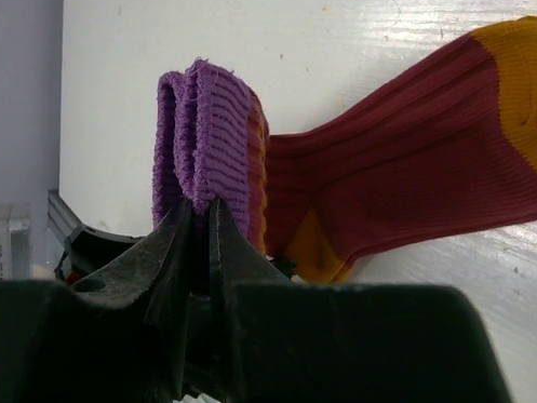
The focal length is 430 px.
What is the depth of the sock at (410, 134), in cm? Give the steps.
Real span ~ 8.1 cm
Edge pixels: (393, 79), (442, 236)
Apparent span = sqrt((442 - 393)**2 + (236 - 79)**2) = 164 px
Distance = focal length * real span / apparent span = 430 * 8.1 / 164 = 21.2 cm
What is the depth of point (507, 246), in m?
0.18
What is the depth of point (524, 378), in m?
0.18
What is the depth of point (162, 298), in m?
0.08
